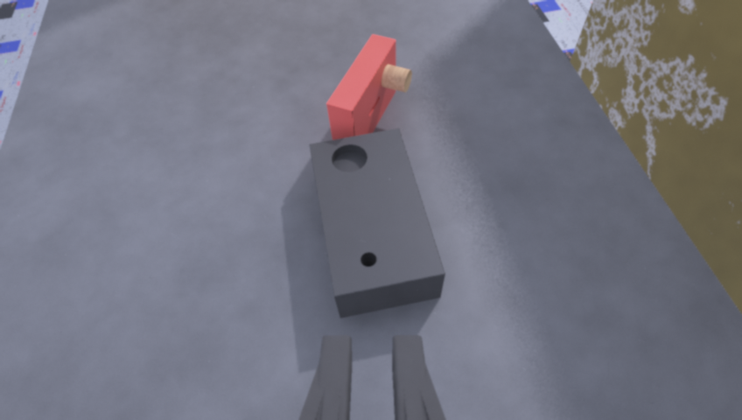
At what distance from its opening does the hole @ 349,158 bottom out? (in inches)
0.4 inches

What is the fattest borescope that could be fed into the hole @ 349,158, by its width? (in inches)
1.1 inches

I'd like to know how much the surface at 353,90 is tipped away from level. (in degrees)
0°

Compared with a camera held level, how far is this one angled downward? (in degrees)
56°

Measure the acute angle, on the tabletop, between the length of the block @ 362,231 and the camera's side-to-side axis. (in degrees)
79°

